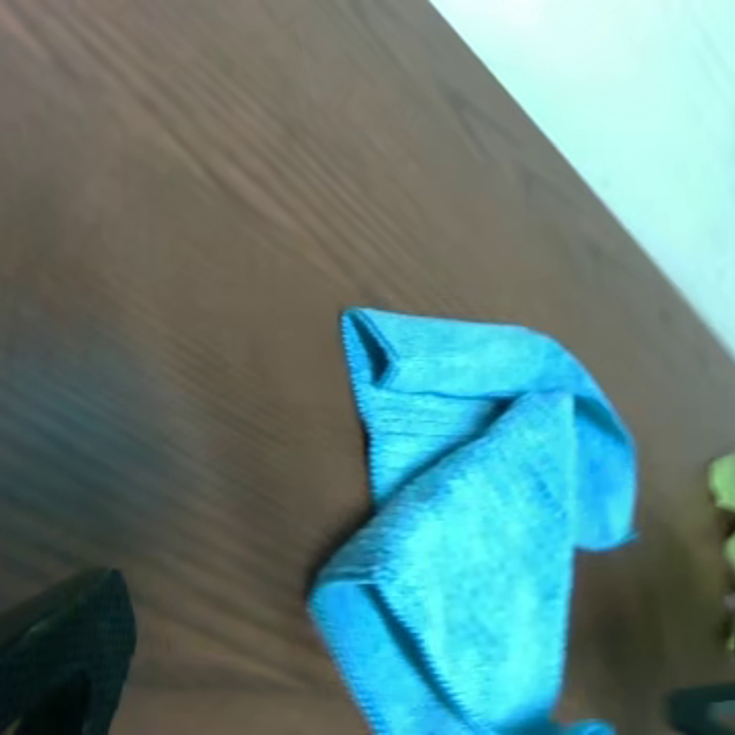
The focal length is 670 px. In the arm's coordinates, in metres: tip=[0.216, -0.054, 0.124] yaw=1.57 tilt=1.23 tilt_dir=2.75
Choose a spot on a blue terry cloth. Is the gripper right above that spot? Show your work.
Blue terry cloth: at (495, 427)
Going straight down, the gripper lands at: (41, 696)
Gap right in the image ~ 0.167 m
Gap up in the image ~ 0.140 m
Image right, in the arm's axes = (cos(yaw), sin(yaw)) = (cos(1.57), sin(1.57)) = (0.001, 1.000)
Image up, in the arm's axes = (-sin(yaw), cos(yaw)) = (-1.000, 0.001)
Move = gap right * image right + gap up * image up = 0.167 * (0.001, 1.000) + 0.140 * (-1.000, 0.001) = (-0.140, 0.167) m
Target = tip + move = (0.216, -0.054) + (-0.140, 0.167) = (0.076, 0.113) m
Distance to move = sqrt((-0.140)**2 + 0.167**2) = 0.218 m
Lined up (within 0.02 m)? 0.218 >= 0.02, so no
